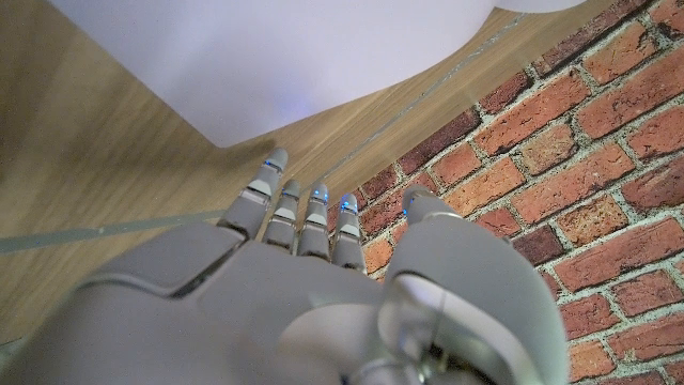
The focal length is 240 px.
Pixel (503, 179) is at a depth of 468 millimeters.
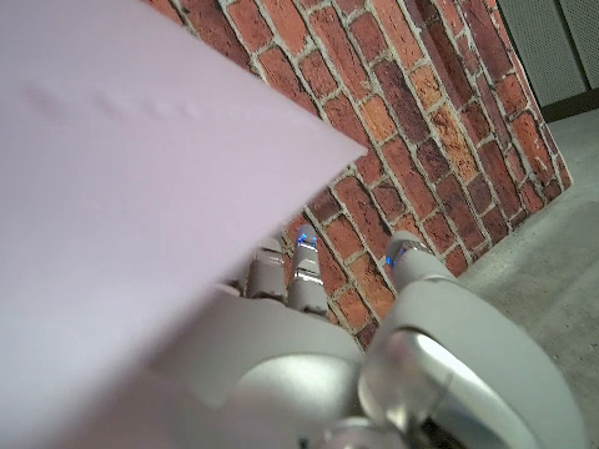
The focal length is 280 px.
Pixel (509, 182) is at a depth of 684 millimeters.
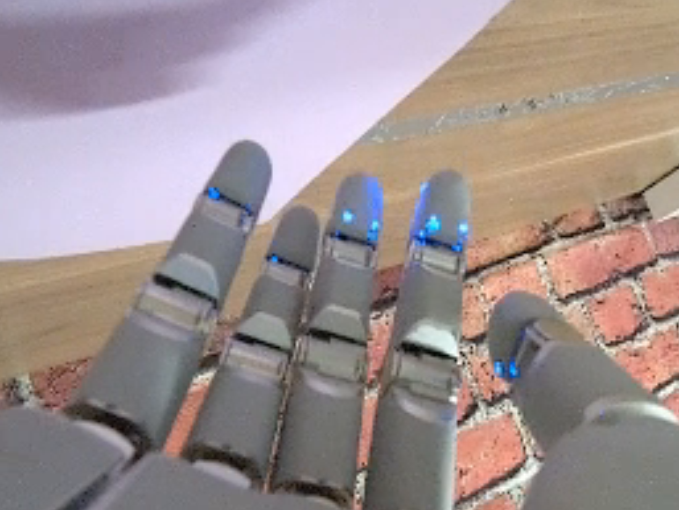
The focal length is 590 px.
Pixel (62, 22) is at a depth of 192 millimeters.
